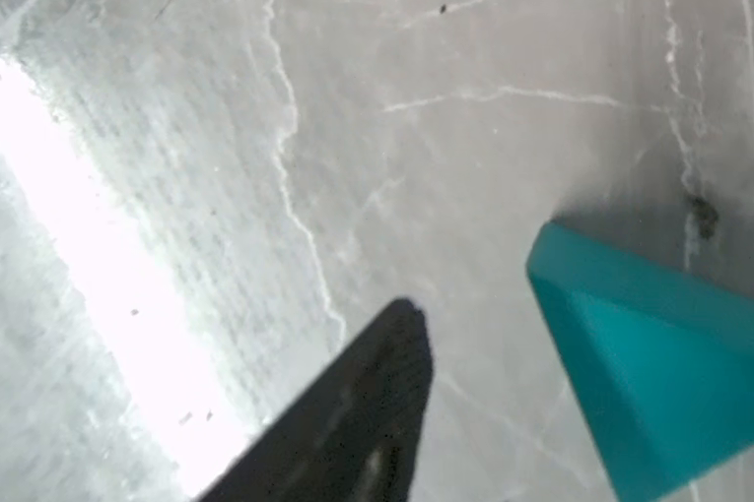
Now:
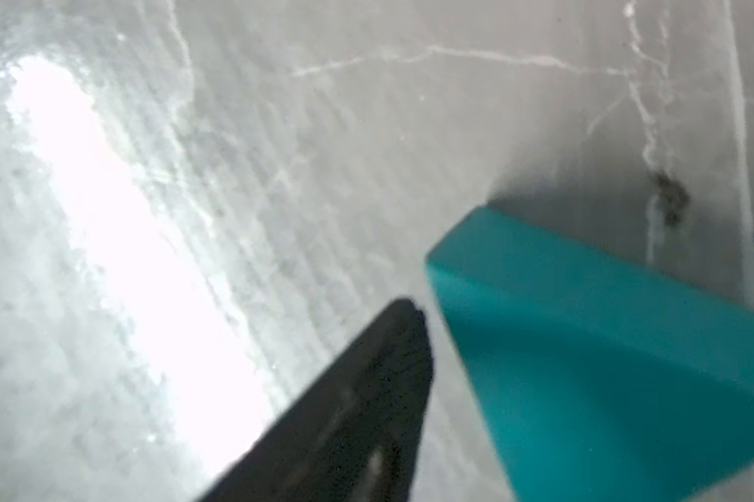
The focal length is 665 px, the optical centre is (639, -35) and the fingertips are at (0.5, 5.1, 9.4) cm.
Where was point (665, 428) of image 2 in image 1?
[714, 400]
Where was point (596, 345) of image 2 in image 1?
[661, 337]
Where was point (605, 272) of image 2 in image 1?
[654, 277]
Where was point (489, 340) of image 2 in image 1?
[572, 330]
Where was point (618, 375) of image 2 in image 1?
[678, 361]
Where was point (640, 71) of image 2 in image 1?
[679, 108]
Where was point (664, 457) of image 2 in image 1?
[713, 426]
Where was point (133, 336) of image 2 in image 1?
[243, 336]
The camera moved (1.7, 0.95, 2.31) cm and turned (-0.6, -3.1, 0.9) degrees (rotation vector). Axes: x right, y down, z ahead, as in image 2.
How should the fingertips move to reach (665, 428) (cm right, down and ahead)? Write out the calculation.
Same point in image 1: (714, 400)
Lens distortion: small
With the camera's turn undone = (714, 400) rotated by (0.6, 3.1, -0.9) degrees = (757, 392)
Shift in x = 757 - 665 = 92 px
Pixels from centre = 757 - 639 = 118 px
Depth = (focal length × move right - pixels from centre × move ahead) / shift = (665 × 1.7 - 118 × 2.31) / 92 = (1130.5 - 272.58) / 92 = 857.92 / 92 = 9.3 cm
Right of the camera ≈ 0.4 cm
Down from the camera ≈ 6.1 cm
From the fingertips = (right, down, depth) - fingertips = (0.4, 6.1, 9.3) - (0.5, 5.1, 9.4) = (-0.1, 1.0, -0.1) cm
Would closing now pinch that exact spot? yes
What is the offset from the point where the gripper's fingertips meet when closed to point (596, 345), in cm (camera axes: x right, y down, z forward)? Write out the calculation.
Same point in image 1: (661, 337)
Lens distortion: small
With the camera's turn undone = (661, 337) rotated by (0.6, 3.1, -0.9) degrees = (703, 329)
Shift in x = 703 - 596 = 107 px
Pixels from centre = 703 - 639 = 64 px
Depth = (focal length × move right - pixels from centre × move ahead) / shift = (665 × 1.7 - 64 × 2.31) / 107 = (1130.5 - 147.84) / 107 = 982.66 / 107 = 9.2 cm
Right of the camera ≈ -0.6 cm
Down from the camera ≈ 4.9 cm
From the fingertips = (right, down, depth) - fingertips = (-0.6, 4.9, 9.2) - (0.5, 5.1, 9.4) = (-1.1, -0.2, -0.2) cm
Would closing now pinch that exact spot? yes
